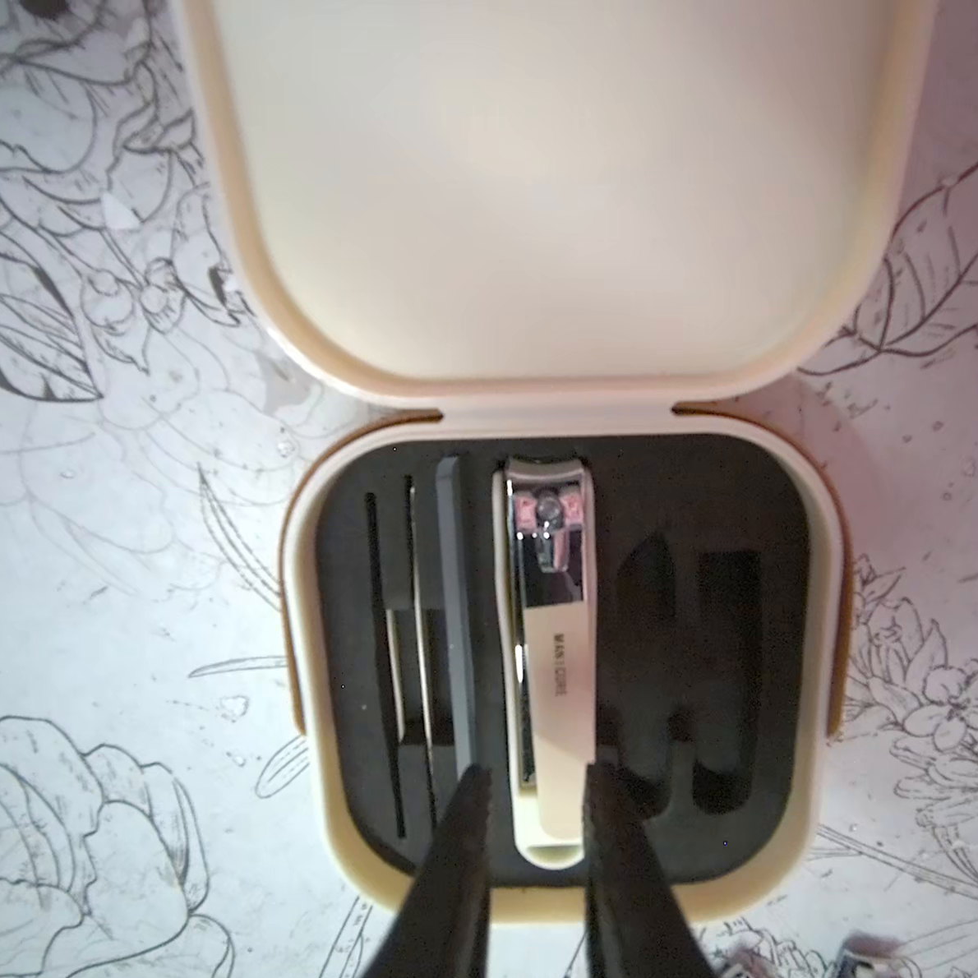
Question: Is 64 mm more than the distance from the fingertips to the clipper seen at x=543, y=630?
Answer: Yes

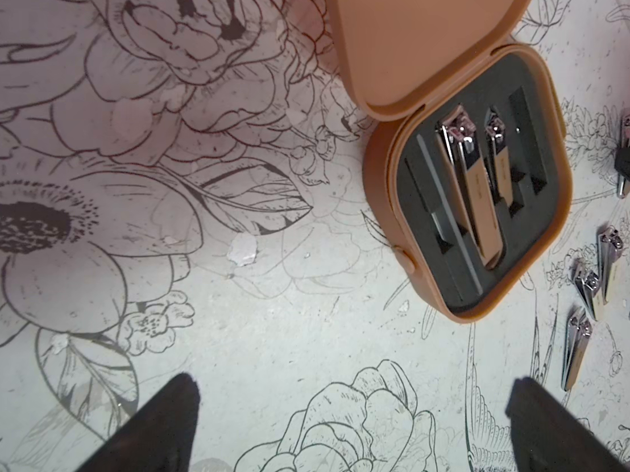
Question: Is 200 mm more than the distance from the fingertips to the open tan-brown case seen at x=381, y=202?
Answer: Yes

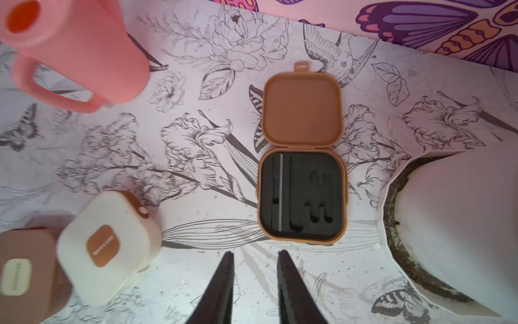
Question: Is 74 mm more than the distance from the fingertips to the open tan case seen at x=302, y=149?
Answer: No

